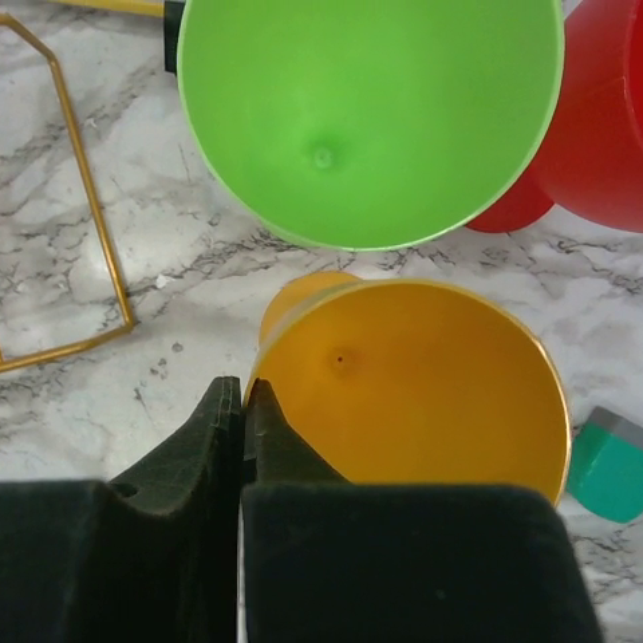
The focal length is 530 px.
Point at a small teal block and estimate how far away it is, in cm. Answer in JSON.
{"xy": [623, 465], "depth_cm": 27.4}
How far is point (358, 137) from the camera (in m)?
0.194
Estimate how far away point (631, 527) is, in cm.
29.9
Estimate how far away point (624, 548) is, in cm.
30.1
